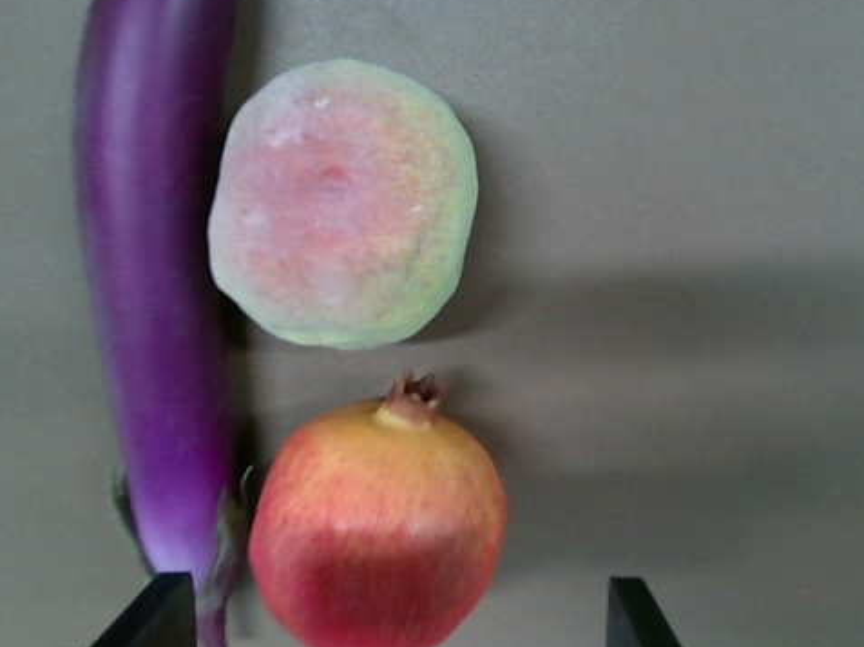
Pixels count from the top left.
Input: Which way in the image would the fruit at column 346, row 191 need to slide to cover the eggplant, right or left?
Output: Left.
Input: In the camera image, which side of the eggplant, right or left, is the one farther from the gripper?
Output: Left.
